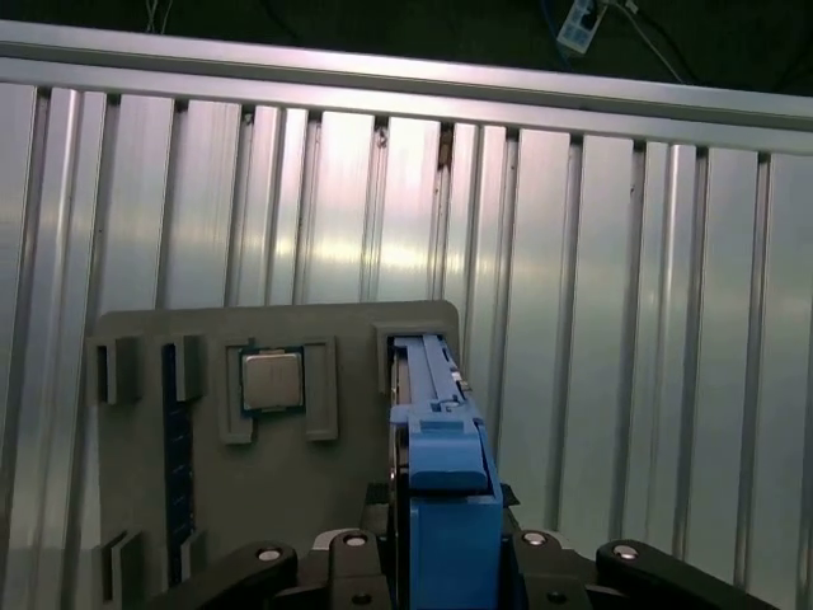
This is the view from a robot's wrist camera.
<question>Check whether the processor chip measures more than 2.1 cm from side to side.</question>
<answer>Yes.</answer>
